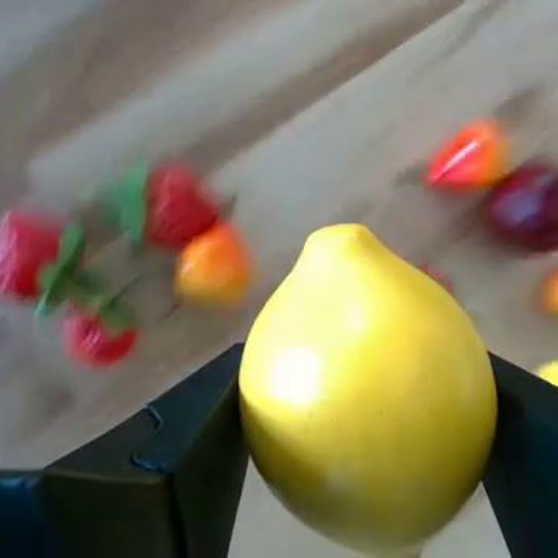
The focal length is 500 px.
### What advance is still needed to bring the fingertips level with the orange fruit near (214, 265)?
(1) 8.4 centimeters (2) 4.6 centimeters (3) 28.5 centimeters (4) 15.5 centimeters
(1)

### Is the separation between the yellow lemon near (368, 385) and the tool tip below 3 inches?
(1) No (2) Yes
(2)

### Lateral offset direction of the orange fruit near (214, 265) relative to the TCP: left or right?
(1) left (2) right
(1)

